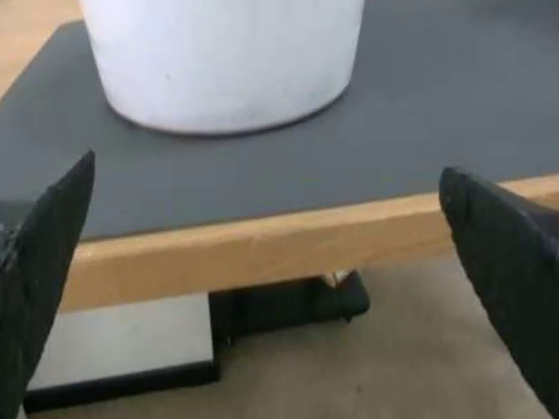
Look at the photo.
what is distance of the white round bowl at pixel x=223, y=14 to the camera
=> 24.4 cm.
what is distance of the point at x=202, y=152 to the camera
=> 27.5 cm.
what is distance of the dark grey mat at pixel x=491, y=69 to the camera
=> 36.8 cm.
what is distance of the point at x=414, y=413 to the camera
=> 110.4 cm.
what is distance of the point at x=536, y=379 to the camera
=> 9.8 cm.
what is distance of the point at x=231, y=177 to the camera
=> 25.6 cm.
